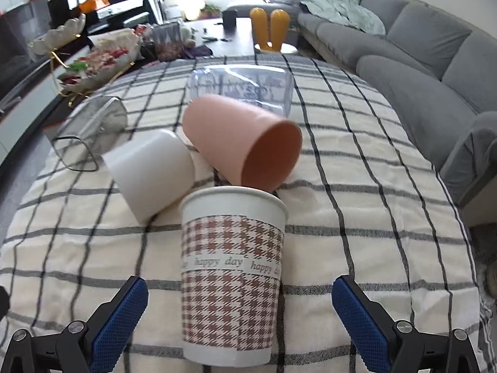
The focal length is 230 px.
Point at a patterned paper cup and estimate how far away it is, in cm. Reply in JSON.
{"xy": [233, 228], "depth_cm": 11.9}
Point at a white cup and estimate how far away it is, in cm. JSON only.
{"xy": [151, 169], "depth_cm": 16.3}
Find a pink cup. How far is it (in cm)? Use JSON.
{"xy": [251, 145], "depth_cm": 15.6}
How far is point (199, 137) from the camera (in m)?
0.20
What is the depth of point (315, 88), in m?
0.33
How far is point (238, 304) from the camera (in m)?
0.11
